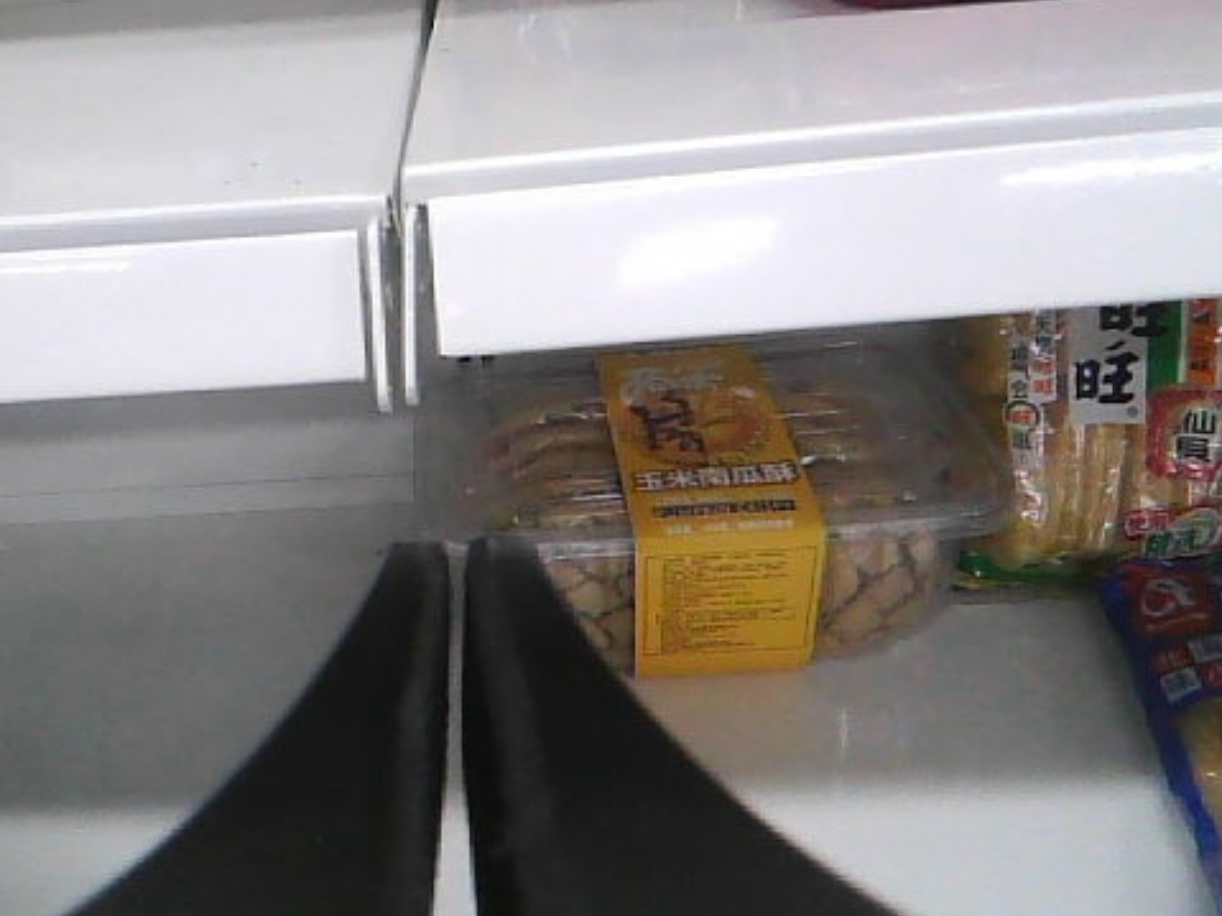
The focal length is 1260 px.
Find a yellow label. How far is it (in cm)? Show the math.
Pixel: (718, 488)
Edge pixels: (630, 520), (815, 497)
Size in pixels = √((815 - 630)² + (520 - 497)²) = 186 px
True size ≈ 7.3 cm
Distance = focal length × true size / size in pixels = 1260 × 7.3 / 186 = 49.5 cm
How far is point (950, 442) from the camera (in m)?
0.530
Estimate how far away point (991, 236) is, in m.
0.219
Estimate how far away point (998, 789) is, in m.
0.476
